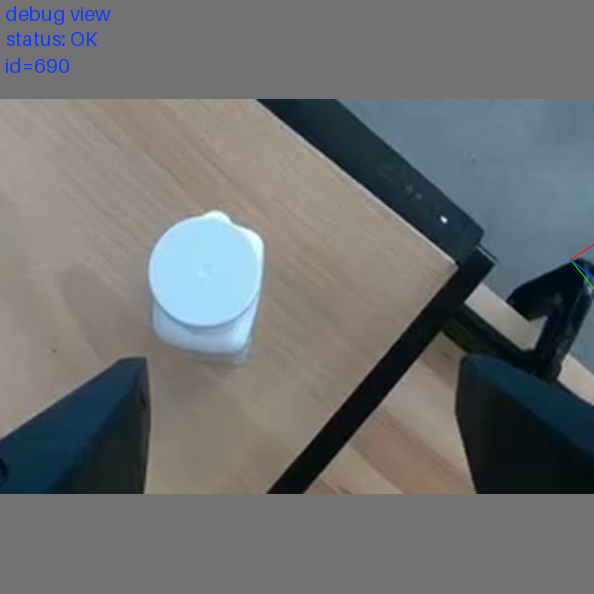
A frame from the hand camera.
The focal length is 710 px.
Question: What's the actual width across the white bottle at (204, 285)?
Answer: My estimate is 3.9 cm.

